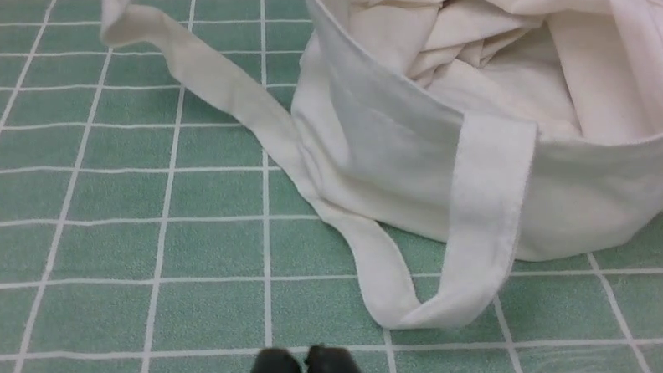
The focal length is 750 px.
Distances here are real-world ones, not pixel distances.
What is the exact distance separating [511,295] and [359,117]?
0.099 m

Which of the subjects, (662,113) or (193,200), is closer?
(662,113)

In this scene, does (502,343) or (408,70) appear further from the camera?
(408,70)

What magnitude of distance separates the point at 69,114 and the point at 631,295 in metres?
0.289

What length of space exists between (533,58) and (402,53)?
8.4cm

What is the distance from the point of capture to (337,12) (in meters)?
0.367

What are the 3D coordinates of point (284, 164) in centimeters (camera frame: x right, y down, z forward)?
(-2.4, -1.1, 37.5)

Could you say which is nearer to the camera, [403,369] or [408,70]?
[403,369]

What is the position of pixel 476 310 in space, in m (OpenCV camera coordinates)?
(0.051, 0.044, 0.266)

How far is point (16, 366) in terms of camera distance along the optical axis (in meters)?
0.276

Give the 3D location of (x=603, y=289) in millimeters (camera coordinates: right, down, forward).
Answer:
(114, 44, 324)

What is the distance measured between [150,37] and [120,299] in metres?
0.137

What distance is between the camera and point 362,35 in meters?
0.421

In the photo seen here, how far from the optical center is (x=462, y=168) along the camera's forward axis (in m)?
0.256

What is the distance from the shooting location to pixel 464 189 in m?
0.257

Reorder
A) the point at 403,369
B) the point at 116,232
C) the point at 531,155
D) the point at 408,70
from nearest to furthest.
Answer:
the point at 531,155
the point at 403,369
the point at 116,232
the point at 408,70

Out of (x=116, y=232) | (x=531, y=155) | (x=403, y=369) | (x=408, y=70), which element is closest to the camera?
(x=531, y=155)

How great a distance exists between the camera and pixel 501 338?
301 mm

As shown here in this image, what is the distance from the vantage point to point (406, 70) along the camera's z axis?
416 millimetres

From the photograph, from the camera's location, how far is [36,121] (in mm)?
396

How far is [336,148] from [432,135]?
6.3cm

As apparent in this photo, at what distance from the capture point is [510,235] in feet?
0.839

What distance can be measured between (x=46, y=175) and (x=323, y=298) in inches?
6.06
